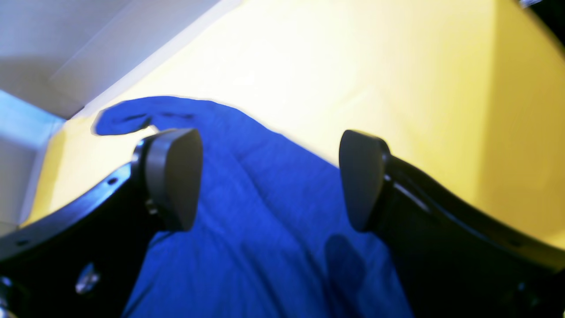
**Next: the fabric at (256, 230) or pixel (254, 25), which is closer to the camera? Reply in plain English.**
The fabric at (256, 230) is nearer the lens.

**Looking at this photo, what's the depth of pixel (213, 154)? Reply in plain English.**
Roughly 348 millimetres.

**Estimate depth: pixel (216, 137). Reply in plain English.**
It's 359 millimetres away.

